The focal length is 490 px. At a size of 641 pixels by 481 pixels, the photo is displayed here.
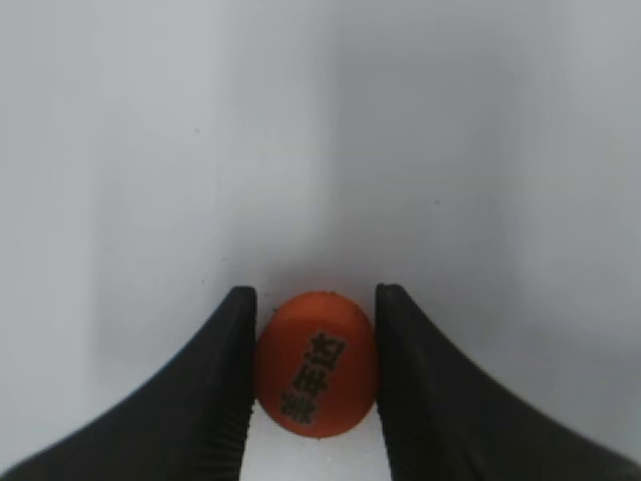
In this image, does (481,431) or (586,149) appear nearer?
(481,431)

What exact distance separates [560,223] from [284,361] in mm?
70

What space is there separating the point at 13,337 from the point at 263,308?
0.219 ft

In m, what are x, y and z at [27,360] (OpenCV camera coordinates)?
(-0.077, 0.036, 0.129)

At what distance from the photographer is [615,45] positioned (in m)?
0.11

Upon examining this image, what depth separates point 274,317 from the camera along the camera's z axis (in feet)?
0.37

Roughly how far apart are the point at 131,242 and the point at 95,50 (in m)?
0.05

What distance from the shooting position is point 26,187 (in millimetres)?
127

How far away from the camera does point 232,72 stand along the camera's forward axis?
0.395ft

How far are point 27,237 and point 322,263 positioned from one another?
76mm

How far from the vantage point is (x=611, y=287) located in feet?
0.37

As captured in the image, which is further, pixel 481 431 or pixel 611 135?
pixel 611 135

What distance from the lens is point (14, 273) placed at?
0.422ft

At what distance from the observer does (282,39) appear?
11.9 cm

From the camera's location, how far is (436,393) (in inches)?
2.95

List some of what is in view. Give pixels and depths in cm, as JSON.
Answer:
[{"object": "cap", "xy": [315, 364], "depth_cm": 10.7}]

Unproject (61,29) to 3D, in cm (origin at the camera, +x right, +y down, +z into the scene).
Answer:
(-6.6, -4.8, 12.4)
